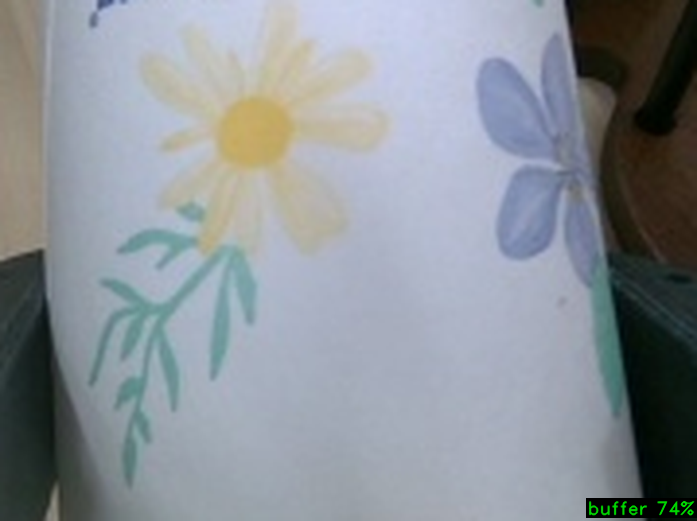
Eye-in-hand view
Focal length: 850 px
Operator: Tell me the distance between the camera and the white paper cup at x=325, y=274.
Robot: 2 inches
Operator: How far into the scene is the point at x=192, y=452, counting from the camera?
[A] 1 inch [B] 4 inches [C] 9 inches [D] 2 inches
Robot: D
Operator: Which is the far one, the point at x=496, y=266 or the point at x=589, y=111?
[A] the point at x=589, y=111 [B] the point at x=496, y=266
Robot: A
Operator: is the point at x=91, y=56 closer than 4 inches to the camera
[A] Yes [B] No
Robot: A
